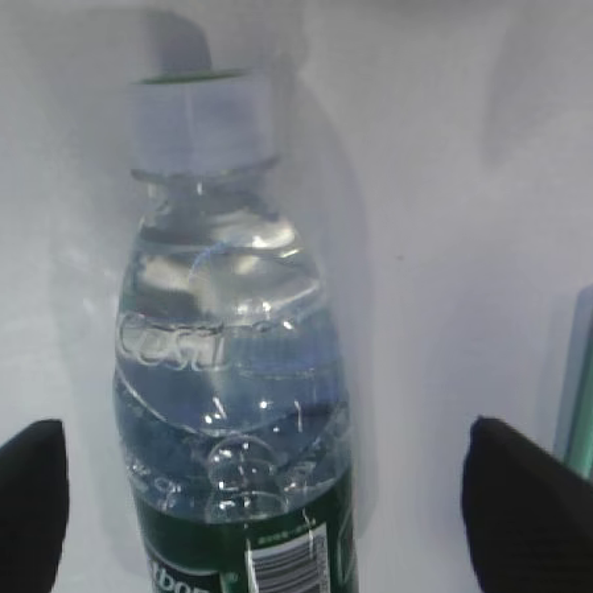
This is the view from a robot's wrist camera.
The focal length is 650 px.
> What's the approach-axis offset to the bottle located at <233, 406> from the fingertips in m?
0.023 meters.
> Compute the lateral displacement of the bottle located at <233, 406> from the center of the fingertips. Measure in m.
0.007 meters to the left.
